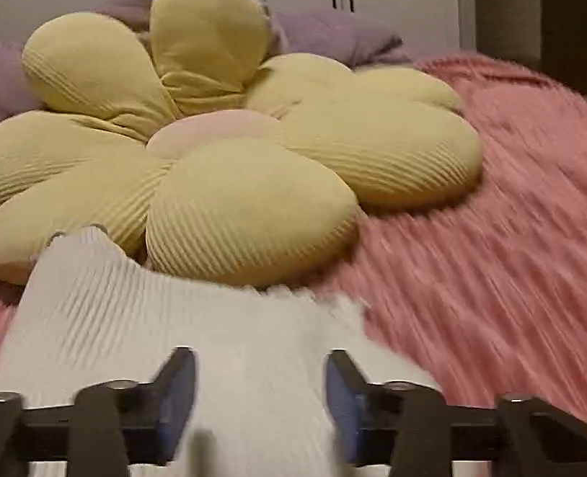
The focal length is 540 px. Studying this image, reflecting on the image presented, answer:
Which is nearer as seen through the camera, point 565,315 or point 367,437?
point 367,437

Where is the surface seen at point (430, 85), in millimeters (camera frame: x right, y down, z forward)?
(144, -159, 534)

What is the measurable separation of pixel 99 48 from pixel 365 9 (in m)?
1.551

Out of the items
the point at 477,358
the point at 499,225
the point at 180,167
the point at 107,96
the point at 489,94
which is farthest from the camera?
the point at 489,94

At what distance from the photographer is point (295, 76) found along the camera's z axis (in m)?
0.672

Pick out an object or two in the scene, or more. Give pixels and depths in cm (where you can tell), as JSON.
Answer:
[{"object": "white ribbed sock", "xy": [180, 325]}, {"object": "flower pillow", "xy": [223, 152], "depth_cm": 41.7}, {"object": "pink bedspread", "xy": [577, 296], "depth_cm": 29.3}]

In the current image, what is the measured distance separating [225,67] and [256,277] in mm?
359

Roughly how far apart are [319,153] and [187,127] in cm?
18.6

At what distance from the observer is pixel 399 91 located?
51.7cm

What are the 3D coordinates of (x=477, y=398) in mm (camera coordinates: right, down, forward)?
(89, 76, 240)

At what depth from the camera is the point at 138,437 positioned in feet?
0.298

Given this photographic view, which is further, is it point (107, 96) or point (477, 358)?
point (107, 96)

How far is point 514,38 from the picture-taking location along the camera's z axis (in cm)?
342.0

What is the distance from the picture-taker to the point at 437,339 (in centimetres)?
28.1

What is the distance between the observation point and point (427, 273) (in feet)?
1.094

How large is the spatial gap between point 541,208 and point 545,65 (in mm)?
3574

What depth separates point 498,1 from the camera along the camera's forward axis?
331.4cm

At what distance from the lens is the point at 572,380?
239mm
